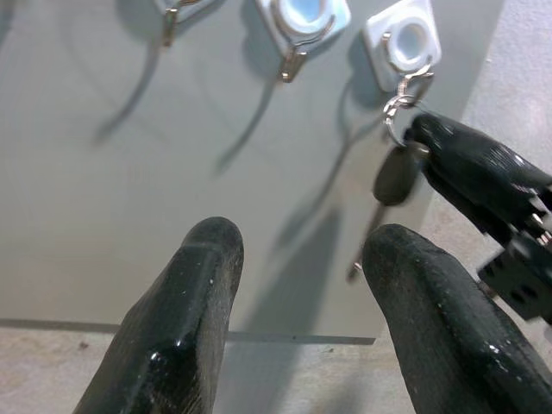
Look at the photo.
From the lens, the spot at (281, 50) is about 0.19 m away.
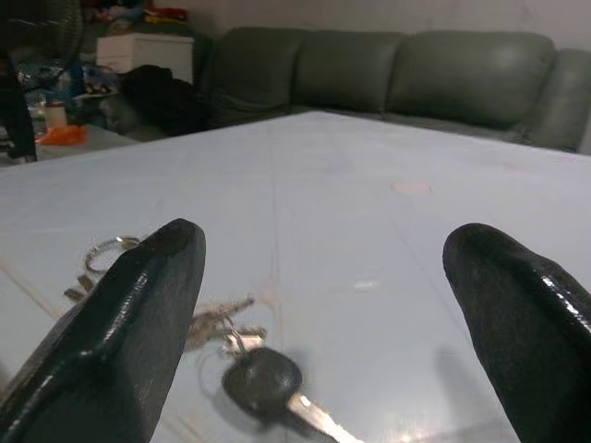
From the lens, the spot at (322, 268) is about 0.27 m away.
